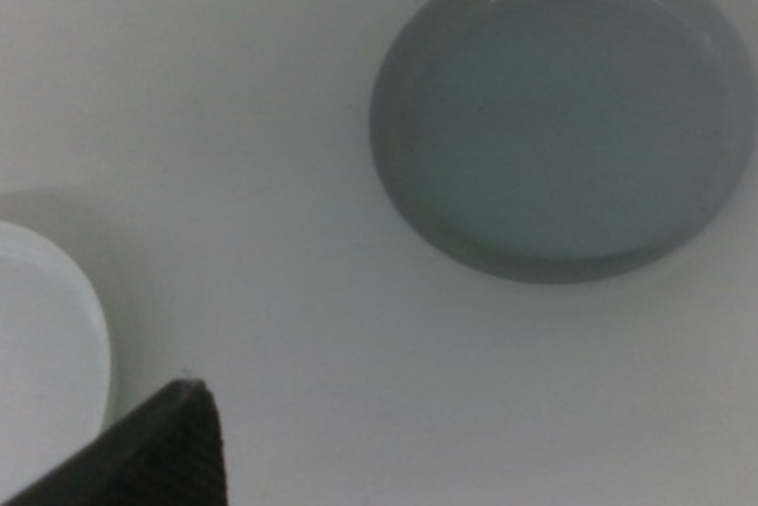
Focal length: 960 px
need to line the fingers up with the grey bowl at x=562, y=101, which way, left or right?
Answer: Right
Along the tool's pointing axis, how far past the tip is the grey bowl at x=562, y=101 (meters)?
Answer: About 0.38 m
